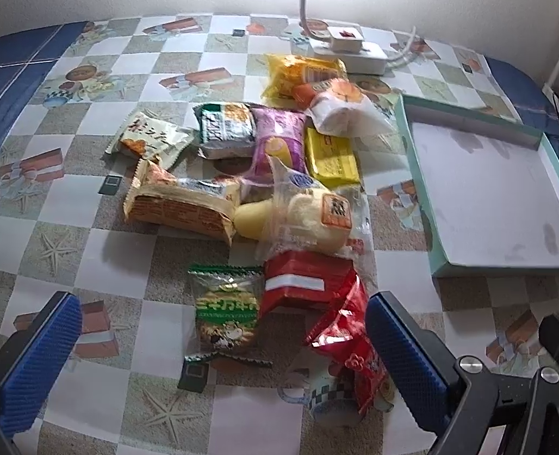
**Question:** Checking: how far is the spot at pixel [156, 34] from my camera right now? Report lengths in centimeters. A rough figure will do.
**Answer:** 45 centimeters

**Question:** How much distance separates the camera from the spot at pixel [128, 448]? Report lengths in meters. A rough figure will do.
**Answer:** 0.19 meters

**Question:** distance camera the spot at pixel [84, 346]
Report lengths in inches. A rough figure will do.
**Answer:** 9 inches

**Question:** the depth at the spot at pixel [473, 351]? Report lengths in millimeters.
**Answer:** 258 millimeters

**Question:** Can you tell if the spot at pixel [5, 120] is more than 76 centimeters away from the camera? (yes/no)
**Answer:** no

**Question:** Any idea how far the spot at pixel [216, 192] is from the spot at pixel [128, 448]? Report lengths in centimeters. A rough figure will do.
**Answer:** 22 centimeters

